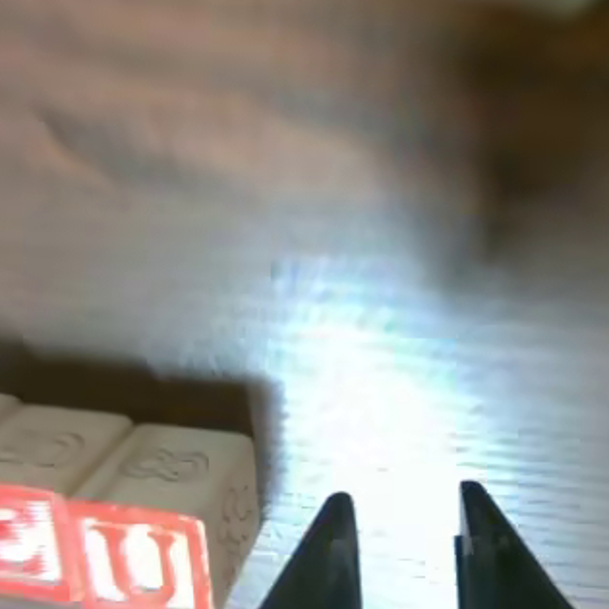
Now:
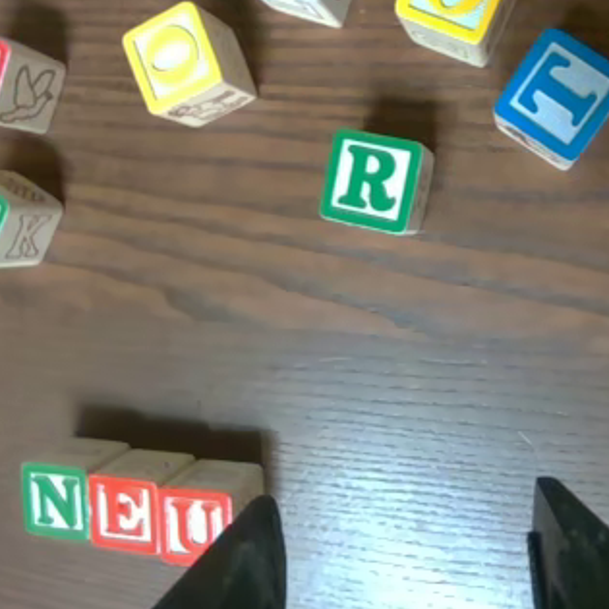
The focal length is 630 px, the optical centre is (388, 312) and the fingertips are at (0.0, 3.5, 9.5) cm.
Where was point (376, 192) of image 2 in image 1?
out of view
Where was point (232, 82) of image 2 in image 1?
out of view
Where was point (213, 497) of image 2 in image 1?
[168, 521]
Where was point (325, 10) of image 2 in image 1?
out of view
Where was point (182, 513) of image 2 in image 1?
[115, 543]
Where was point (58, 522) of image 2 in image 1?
out of view
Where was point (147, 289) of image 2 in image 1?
[14, 114]
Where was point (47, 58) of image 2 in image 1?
out of view
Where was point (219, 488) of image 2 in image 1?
[177, 498]
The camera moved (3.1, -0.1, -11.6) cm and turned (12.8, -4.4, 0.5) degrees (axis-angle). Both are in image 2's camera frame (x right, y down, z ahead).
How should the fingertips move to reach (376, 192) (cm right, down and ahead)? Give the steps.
In image 1: out of view, so can't triangulate
Depth ≈ 20.3 cm
Right of the camera = (x − centre x) × depth / focal length = (376 − 388) × 20.3 / 630 = -0.4 cm
Down from the camera = (y − centre y) × depth / focal length = (192 − 312) × 20.3 / 630 = -3.9 cm
From the fingertips = (right, down, depth) − fingertips = (-0.4, -3.9, 20.3) − (0.0, 3.5, 9.5) = (-0.4, -7.4, 10.8) cm
Between the fingers? no
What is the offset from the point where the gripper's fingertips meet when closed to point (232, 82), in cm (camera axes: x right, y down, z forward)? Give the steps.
In image 1: out of view, so can't triangulate
Depth ≈ 21.7 cm
Right of the camera = (x − centre x) × depth / focal length = (232 − 388) × 21.7 / 630 = -5.4 cm
Down from the camera = (y − centre y) × depth / focal length = (82 − 312) × 21.7 / 630 = -7.9 cm
From the fingertips = (right, down, depth) − fingertips = (-5.4, -7.9, 21.7) − (0.0, 3.5, 9.5) = (-5.4, -11.4, 12.2) cm
Between the fingers? no
